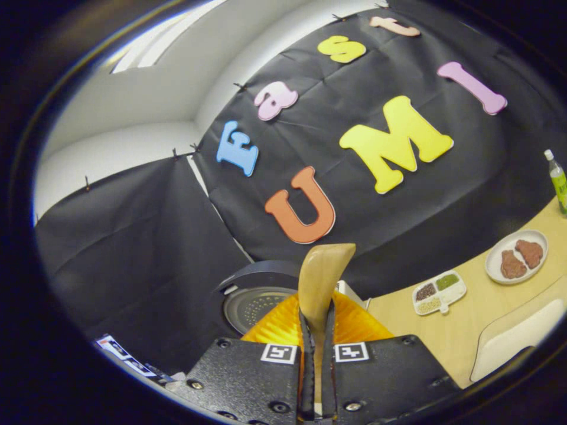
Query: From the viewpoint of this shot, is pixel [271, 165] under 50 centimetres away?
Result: no
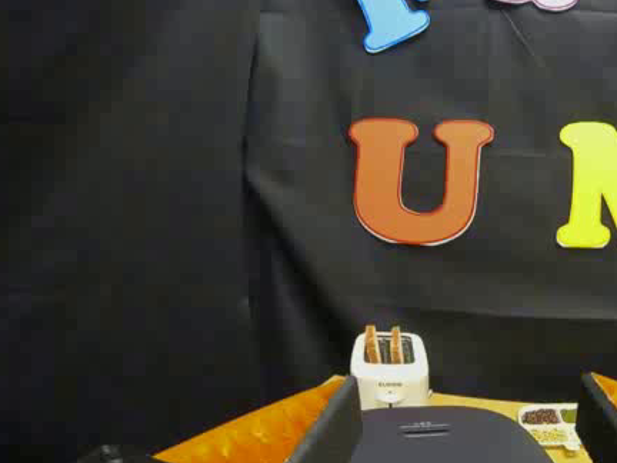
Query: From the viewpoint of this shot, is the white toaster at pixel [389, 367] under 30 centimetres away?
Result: no
